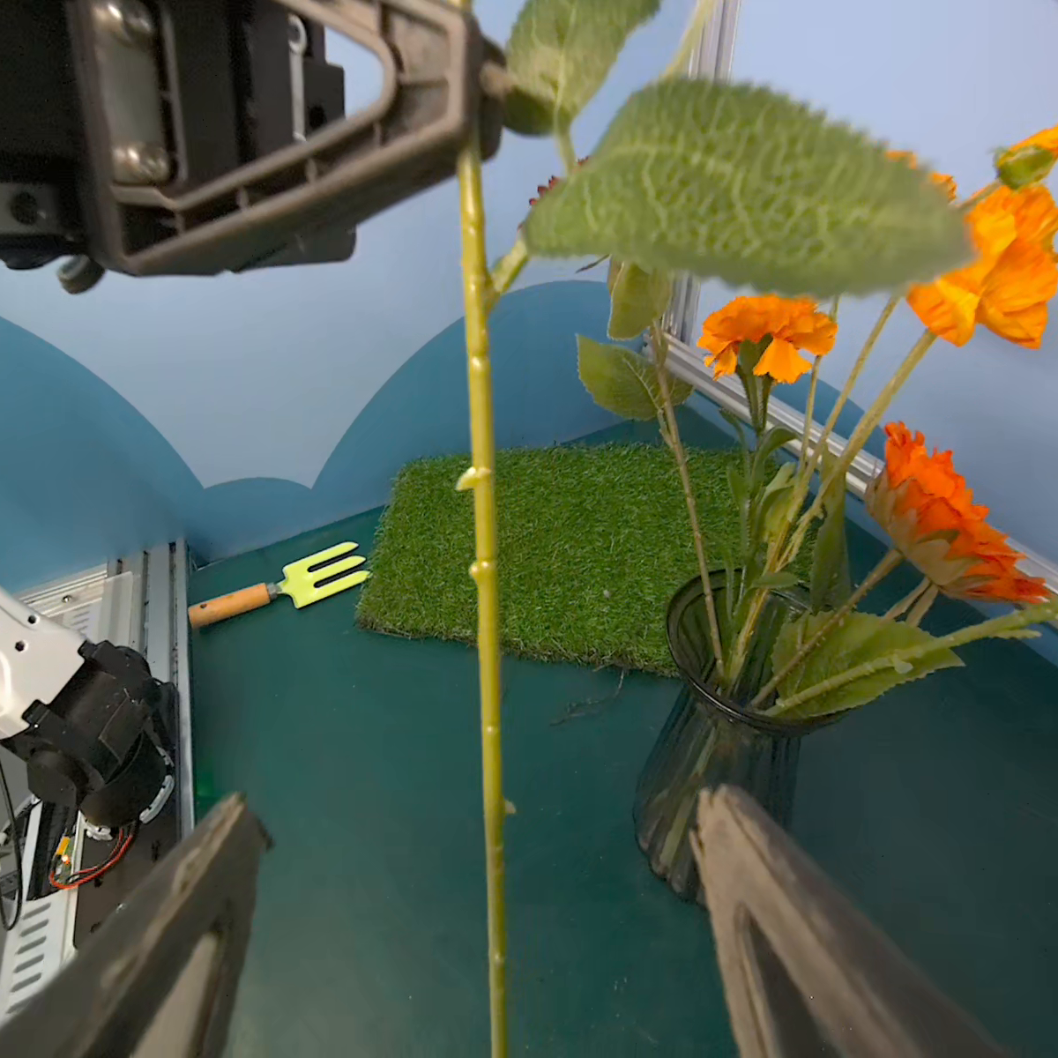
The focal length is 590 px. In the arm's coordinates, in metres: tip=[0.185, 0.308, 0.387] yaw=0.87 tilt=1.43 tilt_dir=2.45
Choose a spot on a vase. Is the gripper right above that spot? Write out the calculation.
Vase: at (718, 743)
Going straight down, the gripper lands: below the picture
Offset right in the picture ≈ 0.128 m
Offset up in the picture ≈ 0.158 m
Picture right, in the arm's axes = (cos(yaw), sin(yaw)) = (cos(0.87), sin(0.87)) = (0.645, 0.764)
Picture up, in the arm's axes = (-sin(yaw), cos(yaw)) = (-0.764, 0.645)
Move = offset right × picture right + offset up × picture up = 0.128 × (0.645, 0.764) + 0.158 × (-0.764, 0.645) = (-0.038, 0.200) m
New position = tip + move = (0.185, 0.308) + (-0.038, 0.200) = (0.147, 0.508) m
Distance to move = √((-0.038)² + 0.200²) = 0.204 m
Lined up (within 0.02 m)? 0.204 ≥ 0.02, so no
